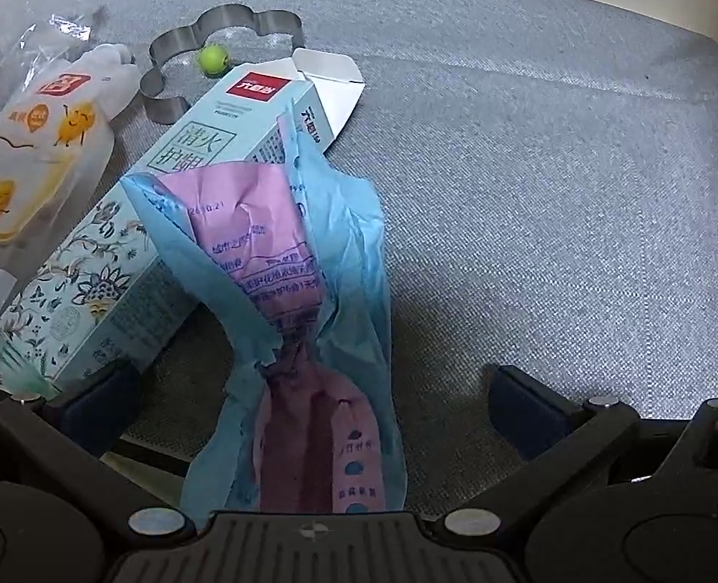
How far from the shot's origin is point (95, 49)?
0.230 m

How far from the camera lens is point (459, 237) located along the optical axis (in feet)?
0.601

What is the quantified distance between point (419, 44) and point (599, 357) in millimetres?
171

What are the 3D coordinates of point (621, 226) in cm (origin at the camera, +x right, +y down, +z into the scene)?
(9.9, -2.3, 18.4)

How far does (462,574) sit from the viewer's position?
0.052 m

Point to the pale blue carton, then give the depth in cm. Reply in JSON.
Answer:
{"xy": [122, 265], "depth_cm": 14.9}

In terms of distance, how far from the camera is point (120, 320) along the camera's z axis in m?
0.144

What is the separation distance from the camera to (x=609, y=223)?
0.606 ft

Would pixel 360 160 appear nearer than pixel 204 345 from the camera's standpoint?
No

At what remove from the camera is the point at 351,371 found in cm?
12.3

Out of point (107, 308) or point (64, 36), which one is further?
point (64, 36)

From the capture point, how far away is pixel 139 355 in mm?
152

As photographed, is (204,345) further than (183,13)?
No

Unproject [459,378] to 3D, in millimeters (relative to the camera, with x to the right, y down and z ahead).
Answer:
(30, 26, 157)

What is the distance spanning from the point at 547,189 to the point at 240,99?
11.9cm

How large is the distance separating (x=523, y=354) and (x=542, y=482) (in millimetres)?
93

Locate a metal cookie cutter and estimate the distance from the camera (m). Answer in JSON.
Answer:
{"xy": [180, 64], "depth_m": 0.234}

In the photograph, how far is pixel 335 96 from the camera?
19.2cm

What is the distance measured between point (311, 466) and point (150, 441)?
0.062 metres
